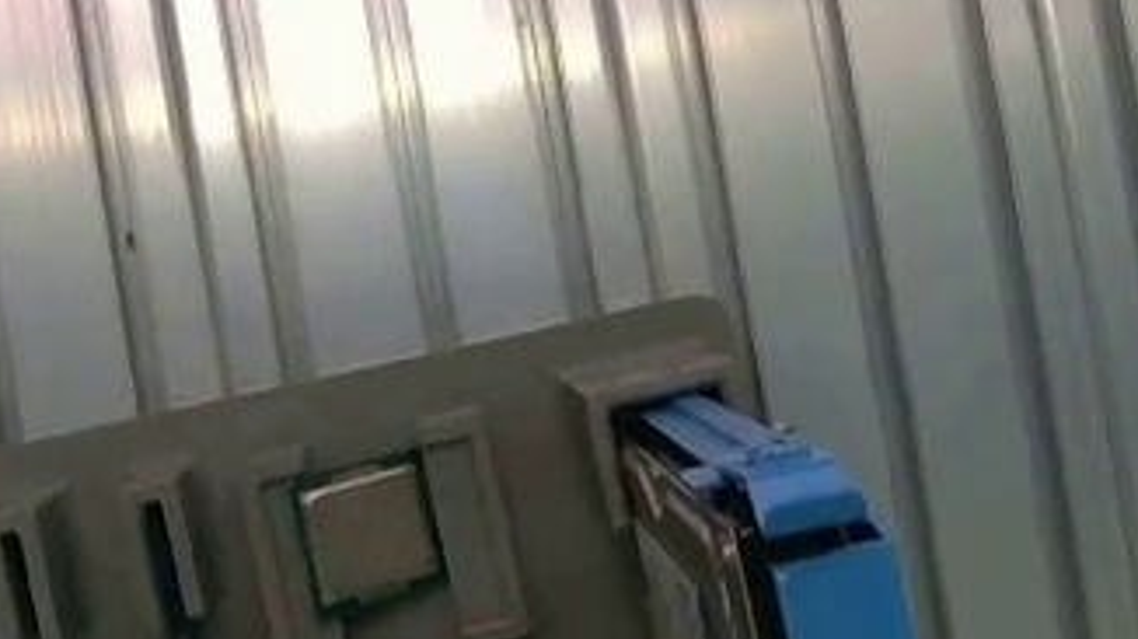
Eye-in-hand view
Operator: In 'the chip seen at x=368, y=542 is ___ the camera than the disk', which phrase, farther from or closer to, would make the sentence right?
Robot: farther from
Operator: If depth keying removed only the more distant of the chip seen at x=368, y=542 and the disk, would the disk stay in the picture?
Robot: yes
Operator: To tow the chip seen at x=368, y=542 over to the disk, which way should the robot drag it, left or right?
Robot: right
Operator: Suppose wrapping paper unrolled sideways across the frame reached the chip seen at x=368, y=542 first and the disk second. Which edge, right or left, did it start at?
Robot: left
